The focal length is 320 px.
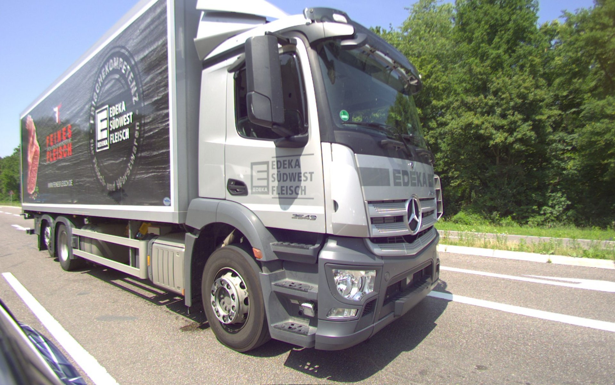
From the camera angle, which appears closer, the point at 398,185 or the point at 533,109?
the point at 398,185

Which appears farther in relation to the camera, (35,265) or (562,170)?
(562,170)

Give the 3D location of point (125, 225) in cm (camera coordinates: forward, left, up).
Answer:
(586, 325, -60)

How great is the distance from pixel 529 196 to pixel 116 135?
23325 mm

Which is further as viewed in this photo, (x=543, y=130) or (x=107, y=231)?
(x=543, y=130)

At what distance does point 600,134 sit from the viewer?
54.8 ft

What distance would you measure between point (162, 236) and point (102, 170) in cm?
131

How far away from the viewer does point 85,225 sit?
6052mm

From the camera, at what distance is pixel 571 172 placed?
21513 millimetres

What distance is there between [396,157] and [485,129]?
62.0ft

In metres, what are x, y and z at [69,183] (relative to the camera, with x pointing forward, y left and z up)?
(5.92, 4.33, 0.13)

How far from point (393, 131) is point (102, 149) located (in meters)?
4.27

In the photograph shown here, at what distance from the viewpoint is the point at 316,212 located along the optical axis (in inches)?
101

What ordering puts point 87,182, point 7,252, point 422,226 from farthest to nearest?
1. point 7,252
2. point 87,182
3. point 422,226

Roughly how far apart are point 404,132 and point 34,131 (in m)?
8.96

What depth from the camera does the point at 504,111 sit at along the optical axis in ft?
61.3

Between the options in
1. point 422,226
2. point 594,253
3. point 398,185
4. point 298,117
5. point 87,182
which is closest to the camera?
point 398,185

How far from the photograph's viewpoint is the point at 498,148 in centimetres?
2095

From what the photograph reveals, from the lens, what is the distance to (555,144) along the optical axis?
861 inches

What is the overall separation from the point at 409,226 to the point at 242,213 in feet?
4.83

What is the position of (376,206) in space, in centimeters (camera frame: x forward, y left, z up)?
(240, -55, -11)

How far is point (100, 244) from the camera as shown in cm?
547

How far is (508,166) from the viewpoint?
2019cm
